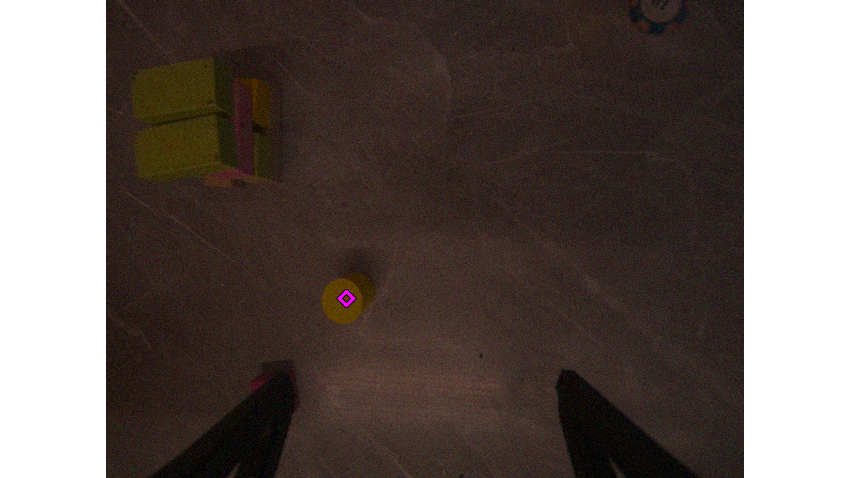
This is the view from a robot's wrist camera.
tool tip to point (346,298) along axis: 88 mm
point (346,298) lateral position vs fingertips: Left 53 mm
